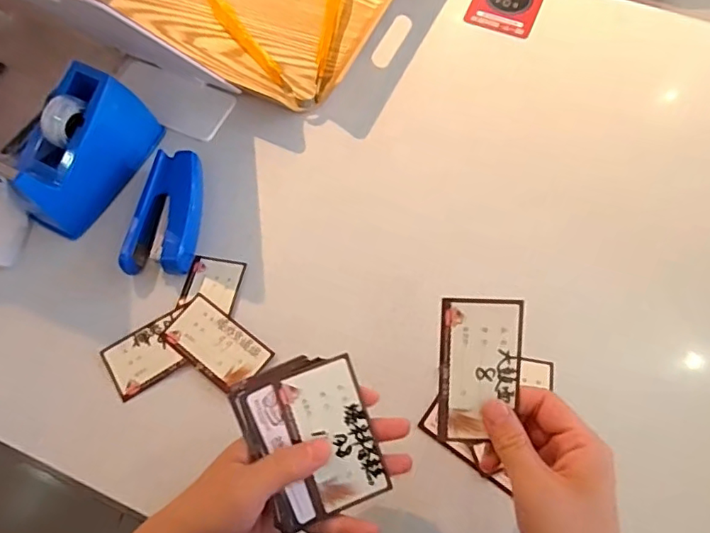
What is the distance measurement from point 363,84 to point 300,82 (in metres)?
0.066

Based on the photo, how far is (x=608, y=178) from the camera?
0.577m

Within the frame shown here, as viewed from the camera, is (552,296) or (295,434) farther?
(552,296)

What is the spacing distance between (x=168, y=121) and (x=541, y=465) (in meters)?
0.461

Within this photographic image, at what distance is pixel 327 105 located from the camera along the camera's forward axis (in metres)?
0.544

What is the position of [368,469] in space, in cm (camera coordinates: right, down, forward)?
(0.8, 12.5, 32.7)

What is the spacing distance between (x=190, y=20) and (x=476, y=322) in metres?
0.491

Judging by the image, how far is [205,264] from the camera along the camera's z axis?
47.8 cm

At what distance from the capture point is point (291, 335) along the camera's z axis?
45.3 cm

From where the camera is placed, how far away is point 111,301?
0.469 meters

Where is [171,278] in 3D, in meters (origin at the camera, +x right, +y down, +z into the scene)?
(-0.163, 0.010, 0.473)

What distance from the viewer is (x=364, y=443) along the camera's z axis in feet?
1.074

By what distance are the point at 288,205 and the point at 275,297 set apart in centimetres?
9.3

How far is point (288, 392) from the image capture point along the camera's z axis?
321 millimetres

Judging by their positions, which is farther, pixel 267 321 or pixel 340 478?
pixel 267 321

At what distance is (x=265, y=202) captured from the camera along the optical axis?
50.2cm

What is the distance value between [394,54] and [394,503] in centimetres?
44.4

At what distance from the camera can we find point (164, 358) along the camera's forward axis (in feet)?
1.451

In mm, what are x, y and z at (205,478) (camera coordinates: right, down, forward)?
(-89, 127, 319)

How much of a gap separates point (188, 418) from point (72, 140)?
25.3cm

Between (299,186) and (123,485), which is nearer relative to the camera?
(123,485)

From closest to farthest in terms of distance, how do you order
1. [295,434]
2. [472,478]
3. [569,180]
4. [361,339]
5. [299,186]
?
[295,434] < [472,478] < [361,339] < [299,186] < [569,180]

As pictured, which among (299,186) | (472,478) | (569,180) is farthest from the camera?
(569,180)
